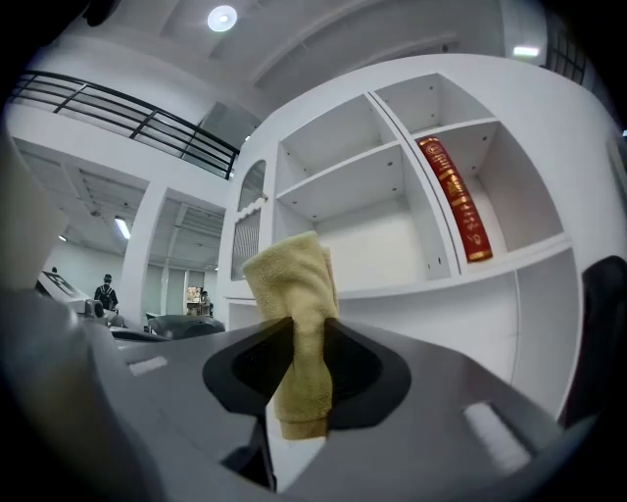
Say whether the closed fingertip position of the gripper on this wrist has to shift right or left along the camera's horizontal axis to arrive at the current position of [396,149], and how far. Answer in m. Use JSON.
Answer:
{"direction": "right", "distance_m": 0.208}

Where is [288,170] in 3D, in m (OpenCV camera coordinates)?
(-0.099, -0.322, 0.562)

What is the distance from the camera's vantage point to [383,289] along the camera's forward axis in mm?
260

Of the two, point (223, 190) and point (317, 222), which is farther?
point (223, 190)

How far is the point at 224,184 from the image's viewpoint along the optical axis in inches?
70.30

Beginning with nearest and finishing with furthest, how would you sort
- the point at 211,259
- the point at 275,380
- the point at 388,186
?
the point at 275,380, the point at 388,186, the point at 211,259

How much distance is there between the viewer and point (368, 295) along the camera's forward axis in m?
0.273

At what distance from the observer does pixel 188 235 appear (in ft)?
7.988

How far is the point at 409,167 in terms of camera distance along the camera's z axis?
0.275 m

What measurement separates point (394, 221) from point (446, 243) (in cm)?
29.4

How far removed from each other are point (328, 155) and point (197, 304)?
630.8cm

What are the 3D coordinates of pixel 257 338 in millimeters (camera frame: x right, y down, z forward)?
(-30, 49, 71)

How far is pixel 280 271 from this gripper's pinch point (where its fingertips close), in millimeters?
41

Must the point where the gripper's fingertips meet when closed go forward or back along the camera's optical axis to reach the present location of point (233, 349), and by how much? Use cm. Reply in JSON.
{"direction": "back", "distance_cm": 5.1}

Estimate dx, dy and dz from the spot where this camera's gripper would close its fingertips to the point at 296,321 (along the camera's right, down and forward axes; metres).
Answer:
(-0.006, 0.003, 0.002)

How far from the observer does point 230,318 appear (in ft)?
1.619

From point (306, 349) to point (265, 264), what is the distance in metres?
0.076

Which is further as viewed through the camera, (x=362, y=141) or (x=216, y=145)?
(x=216, y=145)

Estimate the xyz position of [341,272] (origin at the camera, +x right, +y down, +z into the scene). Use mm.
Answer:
(109, 89, 552)

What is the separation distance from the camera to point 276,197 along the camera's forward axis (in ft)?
1.520

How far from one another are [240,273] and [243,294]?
0.270ft

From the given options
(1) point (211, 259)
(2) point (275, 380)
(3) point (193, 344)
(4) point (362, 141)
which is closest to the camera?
(3) point (193, 344)

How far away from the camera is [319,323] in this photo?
0.108 m

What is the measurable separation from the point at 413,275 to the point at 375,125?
59.0cm

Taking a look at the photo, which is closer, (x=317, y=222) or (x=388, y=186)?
(x=388, y=186)

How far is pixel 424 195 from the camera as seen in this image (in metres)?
0.243

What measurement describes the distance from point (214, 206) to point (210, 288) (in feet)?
15.279
